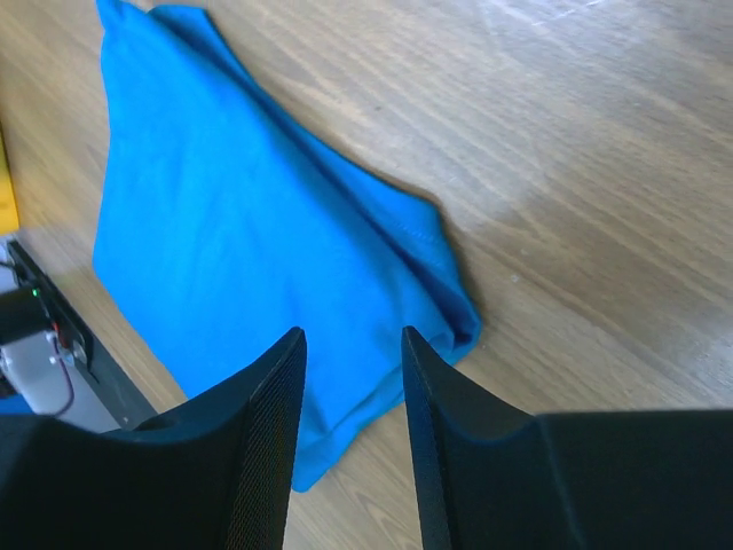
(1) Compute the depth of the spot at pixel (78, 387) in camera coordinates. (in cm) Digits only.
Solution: 63.6
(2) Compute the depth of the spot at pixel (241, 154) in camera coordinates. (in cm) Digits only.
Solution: 21.1
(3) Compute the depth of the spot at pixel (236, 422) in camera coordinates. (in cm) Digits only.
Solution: 7.6
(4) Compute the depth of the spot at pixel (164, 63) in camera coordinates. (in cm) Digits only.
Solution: 21.4
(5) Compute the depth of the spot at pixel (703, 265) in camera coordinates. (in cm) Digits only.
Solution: 13.0
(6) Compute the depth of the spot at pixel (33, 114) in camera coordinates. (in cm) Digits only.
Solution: 39.6
